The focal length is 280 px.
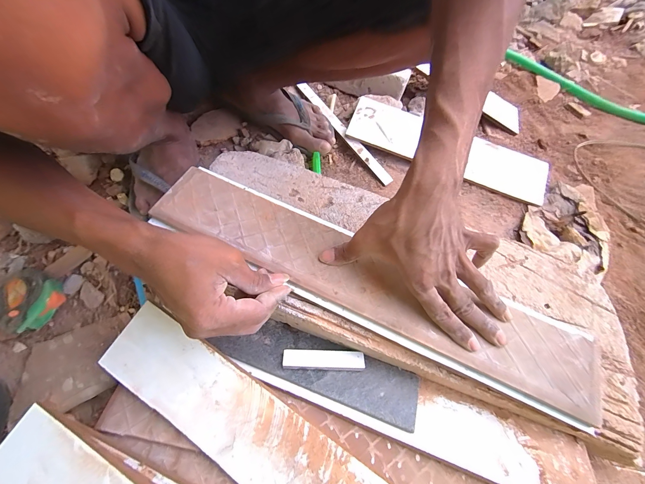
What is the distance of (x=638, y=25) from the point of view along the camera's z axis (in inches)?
33.89

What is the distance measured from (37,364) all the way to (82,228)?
244 millimetres

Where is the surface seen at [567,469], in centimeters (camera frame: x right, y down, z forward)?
(23.1, 21.4, 26.3)

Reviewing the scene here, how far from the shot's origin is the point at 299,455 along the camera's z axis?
0.26 metres

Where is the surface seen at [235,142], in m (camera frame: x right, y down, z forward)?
(-0.162, -0.186, 0.525)

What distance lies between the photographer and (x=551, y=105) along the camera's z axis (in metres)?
0.68

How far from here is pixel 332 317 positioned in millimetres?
298

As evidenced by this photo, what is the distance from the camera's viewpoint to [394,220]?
0.24 metres

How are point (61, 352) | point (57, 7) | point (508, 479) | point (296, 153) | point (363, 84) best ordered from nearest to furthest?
1. point (57, 7)
2. point (508, 479)
3. point (61, 352)
4. point (296, 153)
5. point (363, 84)

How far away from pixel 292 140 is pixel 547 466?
534mm

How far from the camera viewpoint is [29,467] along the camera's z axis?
0.23 meters

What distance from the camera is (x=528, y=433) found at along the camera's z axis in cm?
28.4

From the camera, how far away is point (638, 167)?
0.57 m

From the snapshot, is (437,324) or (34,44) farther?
(437,324)

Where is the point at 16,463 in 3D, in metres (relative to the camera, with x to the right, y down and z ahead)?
(-0.251, 0.182, 0.230)

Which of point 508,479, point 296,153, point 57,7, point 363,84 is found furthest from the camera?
point 363,84

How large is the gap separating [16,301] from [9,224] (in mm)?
157

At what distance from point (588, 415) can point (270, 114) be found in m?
0.56

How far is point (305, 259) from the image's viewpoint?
0.31m

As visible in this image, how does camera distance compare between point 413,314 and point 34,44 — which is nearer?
point 34,44

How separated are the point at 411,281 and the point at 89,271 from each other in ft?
1.42

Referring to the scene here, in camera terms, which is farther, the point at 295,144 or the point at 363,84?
the point at 363,84

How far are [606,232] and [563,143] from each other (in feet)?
0.78
